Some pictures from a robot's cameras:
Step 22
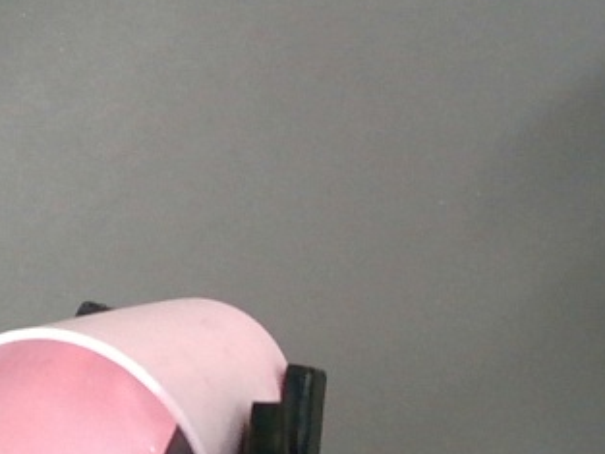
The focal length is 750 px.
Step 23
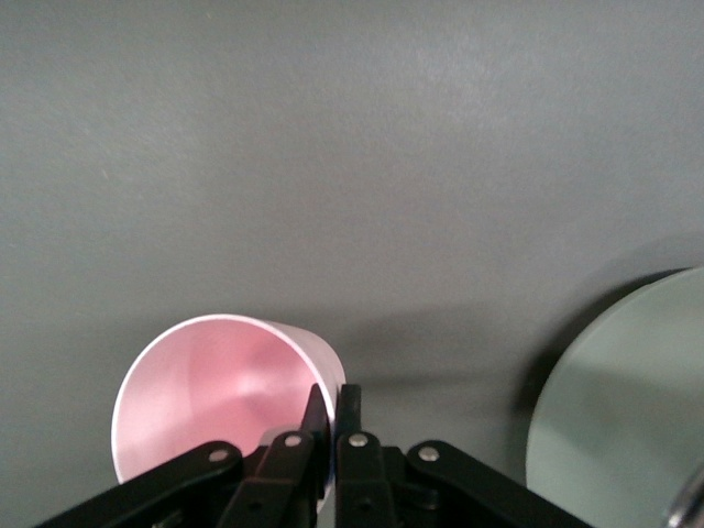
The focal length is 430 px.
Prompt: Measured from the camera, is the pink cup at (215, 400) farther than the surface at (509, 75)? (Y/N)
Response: N

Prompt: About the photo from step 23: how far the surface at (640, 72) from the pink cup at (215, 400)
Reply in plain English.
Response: I get 299 millimetres.

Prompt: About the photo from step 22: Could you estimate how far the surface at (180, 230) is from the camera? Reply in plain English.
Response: Looks like 583 millimetres.

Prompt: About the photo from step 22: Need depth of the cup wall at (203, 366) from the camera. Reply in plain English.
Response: I'd estimate 152 millimetres.

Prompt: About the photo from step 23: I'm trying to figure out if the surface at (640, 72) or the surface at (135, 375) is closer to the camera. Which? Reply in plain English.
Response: The surface at (135, 375) is nearer.

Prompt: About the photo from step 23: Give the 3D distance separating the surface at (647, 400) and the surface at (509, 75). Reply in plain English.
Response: Close to 192 millimetres.

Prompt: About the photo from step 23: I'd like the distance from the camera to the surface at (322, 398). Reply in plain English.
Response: That's 149 millimetres.

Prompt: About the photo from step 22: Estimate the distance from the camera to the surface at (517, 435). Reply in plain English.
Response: Looks like 601 millimetres.

